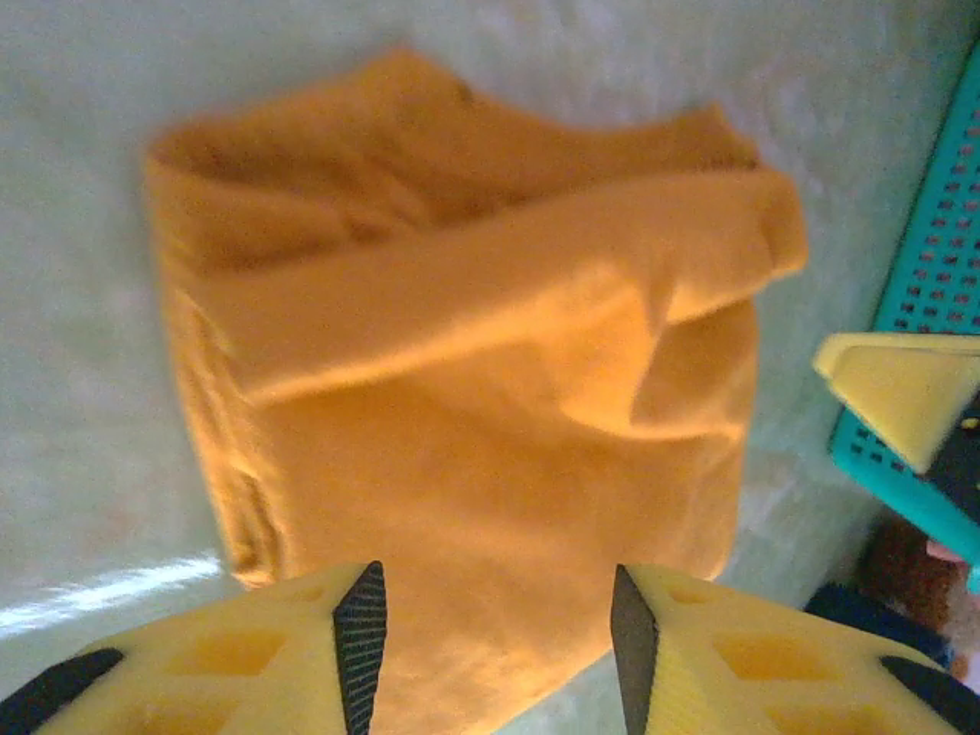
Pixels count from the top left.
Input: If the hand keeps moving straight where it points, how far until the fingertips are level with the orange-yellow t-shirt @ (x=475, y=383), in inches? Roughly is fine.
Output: 3
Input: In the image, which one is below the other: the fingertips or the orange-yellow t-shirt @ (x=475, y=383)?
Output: the fingertips
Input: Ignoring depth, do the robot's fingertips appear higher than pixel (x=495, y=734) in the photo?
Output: yes
